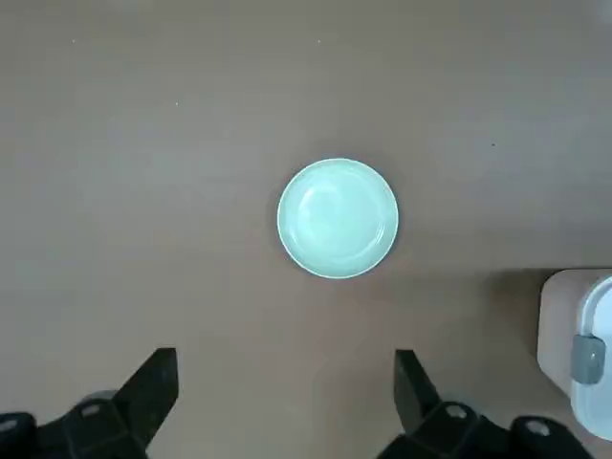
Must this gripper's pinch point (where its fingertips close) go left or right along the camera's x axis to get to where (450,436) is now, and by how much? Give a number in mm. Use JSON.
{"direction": "right", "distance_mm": 42}

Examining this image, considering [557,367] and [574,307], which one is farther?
[557,367]

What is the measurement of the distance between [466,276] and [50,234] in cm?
74.3

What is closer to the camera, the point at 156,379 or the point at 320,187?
the point at 156,379

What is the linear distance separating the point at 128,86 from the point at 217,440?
65.8 centimetres

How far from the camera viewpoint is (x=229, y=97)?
0.63 meters

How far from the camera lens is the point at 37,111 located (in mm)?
640

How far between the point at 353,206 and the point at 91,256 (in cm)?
47.6

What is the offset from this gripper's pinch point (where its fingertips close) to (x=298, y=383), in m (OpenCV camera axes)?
(-0.008, 0.221, 0.518)

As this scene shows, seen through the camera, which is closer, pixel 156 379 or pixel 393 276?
pixel 156 379

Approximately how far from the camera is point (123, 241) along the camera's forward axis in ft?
2.16

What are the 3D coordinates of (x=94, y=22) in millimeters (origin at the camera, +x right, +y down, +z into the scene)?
(-361, -359, 621)

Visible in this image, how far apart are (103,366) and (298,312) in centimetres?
38.0

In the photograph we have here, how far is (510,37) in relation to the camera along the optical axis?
603 millimetres

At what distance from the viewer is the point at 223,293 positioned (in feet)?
2.17

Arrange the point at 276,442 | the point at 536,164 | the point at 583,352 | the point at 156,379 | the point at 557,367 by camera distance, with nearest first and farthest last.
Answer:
the point at 156,379 < the point at 583,352 < the point at 557,367 < the point at 536,164 < the point at 276,442

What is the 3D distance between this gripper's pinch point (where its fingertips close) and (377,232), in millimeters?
494

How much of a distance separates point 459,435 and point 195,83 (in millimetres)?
660

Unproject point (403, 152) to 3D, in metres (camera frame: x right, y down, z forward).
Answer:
(0.161, -0.139, 0.627)

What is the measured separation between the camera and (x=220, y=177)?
2.104 ft

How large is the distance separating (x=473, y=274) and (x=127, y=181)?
0.63 metres

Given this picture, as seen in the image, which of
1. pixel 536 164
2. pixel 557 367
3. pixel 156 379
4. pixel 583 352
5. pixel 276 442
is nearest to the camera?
pixel 156 379

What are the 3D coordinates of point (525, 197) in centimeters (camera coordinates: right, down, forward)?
(37.1, -6.4, 62.7)

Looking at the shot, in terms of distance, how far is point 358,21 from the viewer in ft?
1.99

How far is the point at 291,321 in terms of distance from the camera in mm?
663

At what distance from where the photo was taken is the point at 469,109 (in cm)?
61.6

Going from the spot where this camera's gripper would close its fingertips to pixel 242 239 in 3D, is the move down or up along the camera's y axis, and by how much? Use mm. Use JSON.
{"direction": "up", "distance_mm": 42}
